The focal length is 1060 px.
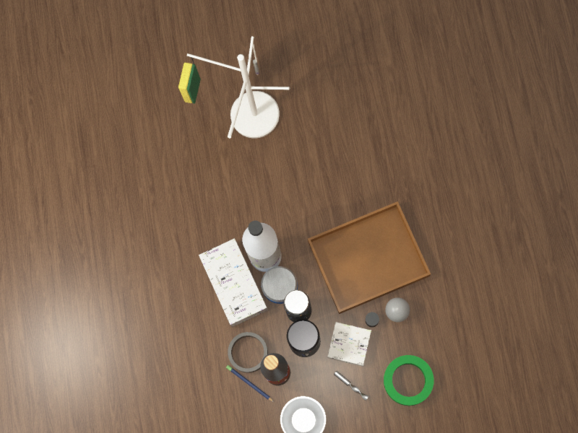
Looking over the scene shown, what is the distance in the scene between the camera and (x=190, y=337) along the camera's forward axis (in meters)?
2.489

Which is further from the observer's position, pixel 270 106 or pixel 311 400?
pixel 270 106

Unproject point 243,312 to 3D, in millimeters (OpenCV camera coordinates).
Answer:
(-106, 223, 2455)

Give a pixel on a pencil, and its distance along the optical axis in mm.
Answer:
(249, 383), 2449 mm

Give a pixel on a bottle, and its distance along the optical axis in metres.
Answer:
[275, 369], 2.255 metres

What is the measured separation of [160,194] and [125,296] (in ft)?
0.863

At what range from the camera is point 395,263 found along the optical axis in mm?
2503

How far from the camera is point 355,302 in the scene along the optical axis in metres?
2.486

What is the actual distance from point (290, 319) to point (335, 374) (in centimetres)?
16.6

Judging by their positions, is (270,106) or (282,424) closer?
(282,424)

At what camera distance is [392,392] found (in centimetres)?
241.1

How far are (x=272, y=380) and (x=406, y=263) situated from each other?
43.9 cm

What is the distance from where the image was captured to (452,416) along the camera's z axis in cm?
241.5

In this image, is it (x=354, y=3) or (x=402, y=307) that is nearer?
(x=402, y=307)

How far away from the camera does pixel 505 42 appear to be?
8.607 ft

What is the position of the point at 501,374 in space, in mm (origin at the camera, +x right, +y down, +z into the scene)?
(488, 362, 2432)

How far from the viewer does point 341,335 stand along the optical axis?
2.446m

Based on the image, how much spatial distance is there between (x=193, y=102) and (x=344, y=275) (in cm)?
53.9

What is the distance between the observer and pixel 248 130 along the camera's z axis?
2.589 metres
